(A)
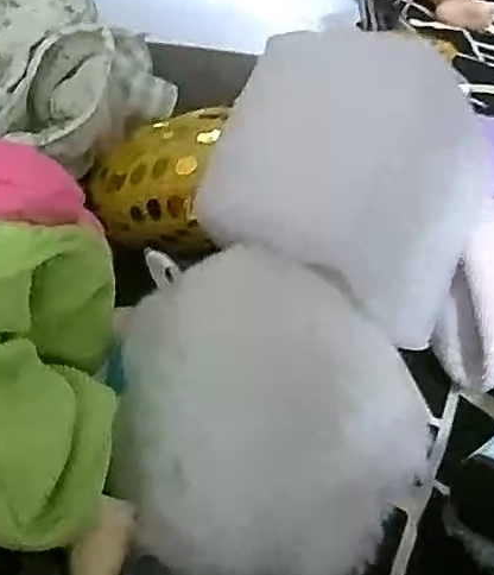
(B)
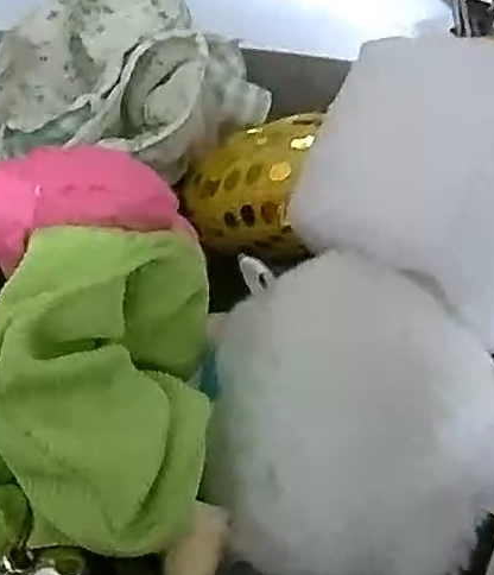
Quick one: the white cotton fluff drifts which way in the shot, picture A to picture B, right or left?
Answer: right
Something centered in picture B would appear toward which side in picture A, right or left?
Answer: left
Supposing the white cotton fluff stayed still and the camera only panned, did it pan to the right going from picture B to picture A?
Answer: yes
